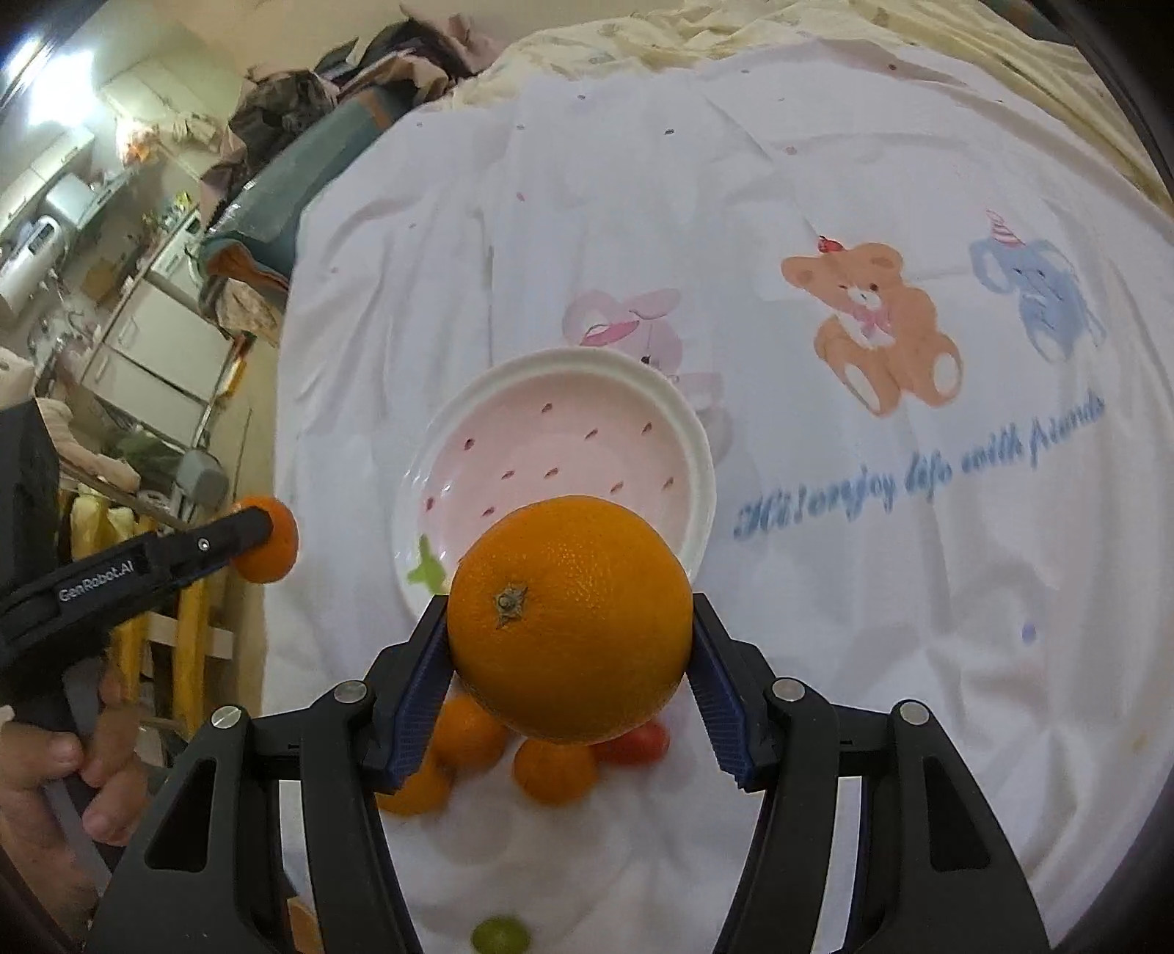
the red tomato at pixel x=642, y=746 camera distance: 18.4 cm
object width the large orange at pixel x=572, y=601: 5.4 cm
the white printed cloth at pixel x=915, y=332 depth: 20.2 cm
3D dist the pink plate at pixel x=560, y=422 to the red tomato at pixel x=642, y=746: 19.7 cm
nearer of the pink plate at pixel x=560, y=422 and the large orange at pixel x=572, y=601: the large orange
